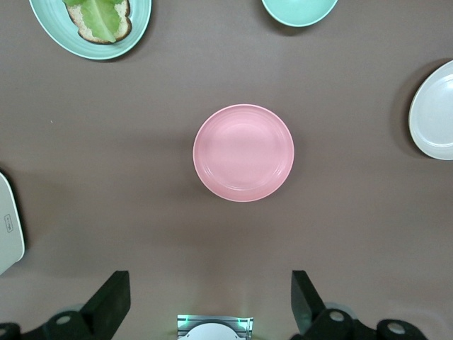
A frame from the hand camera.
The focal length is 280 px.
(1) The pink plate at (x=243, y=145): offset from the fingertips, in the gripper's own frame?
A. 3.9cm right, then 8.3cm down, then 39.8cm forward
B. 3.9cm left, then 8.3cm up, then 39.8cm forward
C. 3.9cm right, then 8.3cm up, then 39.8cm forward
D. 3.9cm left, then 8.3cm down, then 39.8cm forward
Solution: C. 3.9cm right, then 8.3cm up, then 39.8cm forward
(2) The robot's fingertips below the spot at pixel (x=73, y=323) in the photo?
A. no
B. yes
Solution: A. no
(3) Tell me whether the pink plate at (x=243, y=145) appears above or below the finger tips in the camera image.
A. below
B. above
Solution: B. above
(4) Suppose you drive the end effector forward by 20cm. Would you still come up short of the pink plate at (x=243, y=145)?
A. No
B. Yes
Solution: B. Yes
